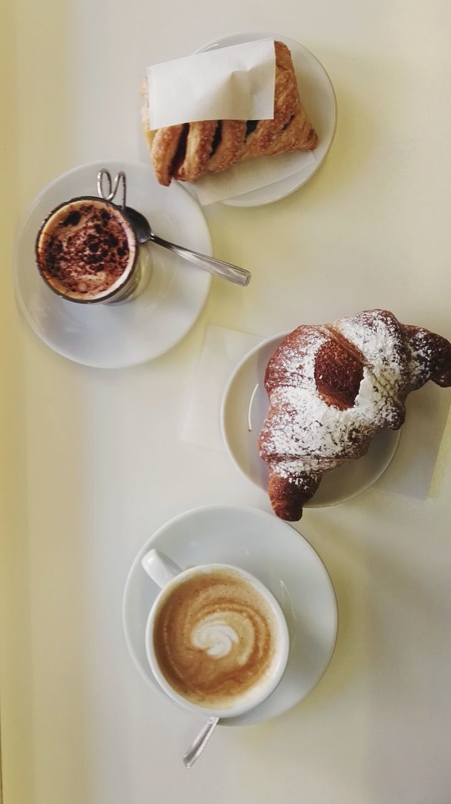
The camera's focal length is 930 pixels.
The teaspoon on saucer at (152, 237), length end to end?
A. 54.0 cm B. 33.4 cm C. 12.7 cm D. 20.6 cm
C
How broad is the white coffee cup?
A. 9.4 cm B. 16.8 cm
A
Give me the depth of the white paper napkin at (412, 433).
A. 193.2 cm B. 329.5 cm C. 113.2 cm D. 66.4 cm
D
